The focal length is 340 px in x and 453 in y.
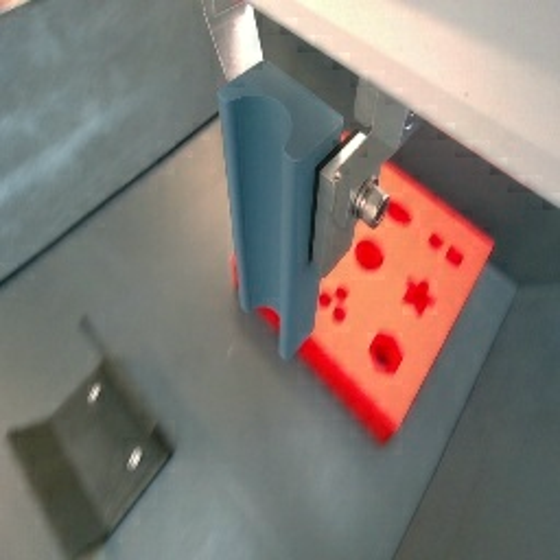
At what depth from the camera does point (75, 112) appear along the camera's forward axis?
475mm

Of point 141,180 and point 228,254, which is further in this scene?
point 141,180

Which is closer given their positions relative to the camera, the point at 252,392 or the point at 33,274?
the point at 252,392

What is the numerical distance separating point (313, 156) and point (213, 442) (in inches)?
12.45

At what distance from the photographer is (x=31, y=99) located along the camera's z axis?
0.448 meters

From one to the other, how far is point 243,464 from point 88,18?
497 mm

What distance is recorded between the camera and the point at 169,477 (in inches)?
13.71

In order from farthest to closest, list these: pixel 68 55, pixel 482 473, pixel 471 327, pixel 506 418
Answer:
pixel 68 55 > pixel 471 327 > pixel 506 418 > pixel 482 473

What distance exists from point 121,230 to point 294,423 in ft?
1.022

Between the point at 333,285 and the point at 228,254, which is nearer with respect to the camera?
the point at 333,285

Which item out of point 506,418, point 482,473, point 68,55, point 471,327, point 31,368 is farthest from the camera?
point 68,55

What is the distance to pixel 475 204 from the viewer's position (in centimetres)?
45.1

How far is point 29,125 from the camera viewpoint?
448 millimetres

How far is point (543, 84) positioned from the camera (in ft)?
0.185

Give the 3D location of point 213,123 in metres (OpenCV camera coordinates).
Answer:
(-0.103, -0.200, 0.580)

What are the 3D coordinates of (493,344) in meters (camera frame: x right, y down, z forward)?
(0.270, 0.060, 0.416)

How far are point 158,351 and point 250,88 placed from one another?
0.340 m

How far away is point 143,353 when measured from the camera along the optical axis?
40.5cm

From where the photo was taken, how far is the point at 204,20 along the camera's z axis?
1.861ft

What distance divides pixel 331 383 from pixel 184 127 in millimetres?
387

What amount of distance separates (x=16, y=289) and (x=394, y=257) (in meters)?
0.479

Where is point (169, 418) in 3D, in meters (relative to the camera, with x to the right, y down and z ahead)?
(-0.114, 0.115, 0.374)

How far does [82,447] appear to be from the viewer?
0.352 meters
